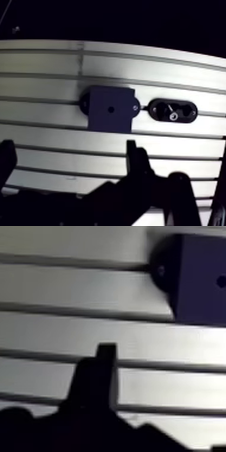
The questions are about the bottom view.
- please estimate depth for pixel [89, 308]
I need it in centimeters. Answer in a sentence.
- The camera is separated from pixel [89, 308] by 46.5 cm.
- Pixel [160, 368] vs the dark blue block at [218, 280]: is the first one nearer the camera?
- No.
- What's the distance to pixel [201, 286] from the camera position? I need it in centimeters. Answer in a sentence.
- From where the picture was taken, pixel [201, 286] is about 37.9 cm away.
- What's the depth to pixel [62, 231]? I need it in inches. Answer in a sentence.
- The estimated depth of pixel [62, 231] from the camera is 17.4 in.
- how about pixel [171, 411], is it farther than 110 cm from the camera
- No.
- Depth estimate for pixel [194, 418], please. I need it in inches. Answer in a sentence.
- In camera coordinates, pixel [194, 418] has a depth of 19.0 in.
